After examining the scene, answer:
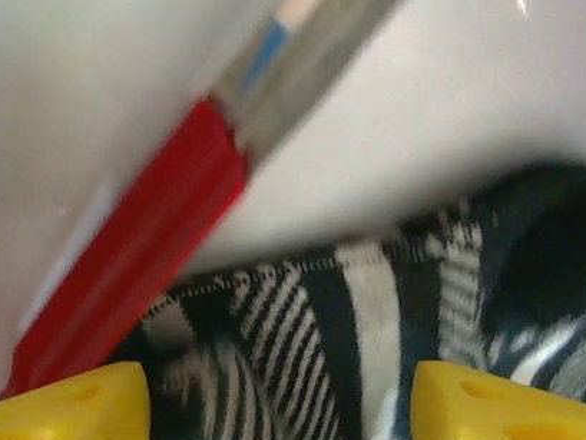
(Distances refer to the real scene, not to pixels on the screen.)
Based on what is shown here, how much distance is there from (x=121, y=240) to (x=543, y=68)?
0.089 metres

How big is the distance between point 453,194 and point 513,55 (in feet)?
0.109

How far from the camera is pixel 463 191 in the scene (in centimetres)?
12.9

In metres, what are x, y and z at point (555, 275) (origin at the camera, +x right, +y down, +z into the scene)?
(0.059, 0.012, 0.131)

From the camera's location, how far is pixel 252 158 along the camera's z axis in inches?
3.47

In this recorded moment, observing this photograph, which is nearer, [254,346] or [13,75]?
[13,75]

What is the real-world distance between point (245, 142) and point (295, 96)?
11 millimetres

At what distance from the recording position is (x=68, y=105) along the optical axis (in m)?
0.088

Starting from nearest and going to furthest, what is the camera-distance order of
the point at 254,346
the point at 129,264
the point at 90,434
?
the point at 90,434 < the point at 129,264 < the point at 254,346

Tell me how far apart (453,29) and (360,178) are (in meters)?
0.034

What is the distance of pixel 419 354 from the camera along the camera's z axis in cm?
13.0

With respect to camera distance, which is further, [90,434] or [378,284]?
[378,284]

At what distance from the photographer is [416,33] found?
100mm

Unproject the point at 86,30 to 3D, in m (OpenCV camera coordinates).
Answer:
(-0.031, -0.029, 0.082)

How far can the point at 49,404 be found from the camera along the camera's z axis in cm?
7.7

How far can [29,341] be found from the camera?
0.112 meters

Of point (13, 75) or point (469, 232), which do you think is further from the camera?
point (469, 232)

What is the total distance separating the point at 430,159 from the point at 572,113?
0.034m

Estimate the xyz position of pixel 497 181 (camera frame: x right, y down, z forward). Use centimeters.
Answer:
(4.7, -0.9, 13.0)

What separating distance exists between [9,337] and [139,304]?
0.133 feet

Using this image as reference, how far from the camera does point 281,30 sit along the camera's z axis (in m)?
0.087

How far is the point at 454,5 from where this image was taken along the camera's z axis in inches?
3.88

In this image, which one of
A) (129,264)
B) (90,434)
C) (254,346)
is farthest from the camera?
(254,346)
